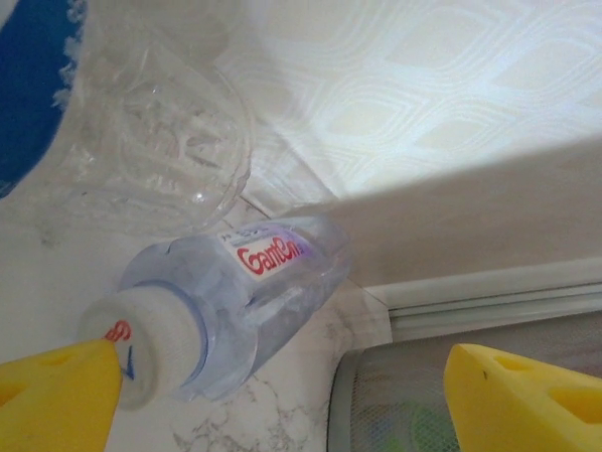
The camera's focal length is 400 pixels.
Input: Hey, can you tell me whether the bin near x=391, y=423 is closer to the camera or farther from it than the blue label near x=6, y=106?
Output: farther
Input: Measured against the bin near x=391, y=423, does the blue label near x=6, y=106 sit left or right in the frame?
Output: left
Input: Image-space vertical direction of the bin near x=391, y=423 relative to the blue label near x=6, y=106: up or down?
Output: down
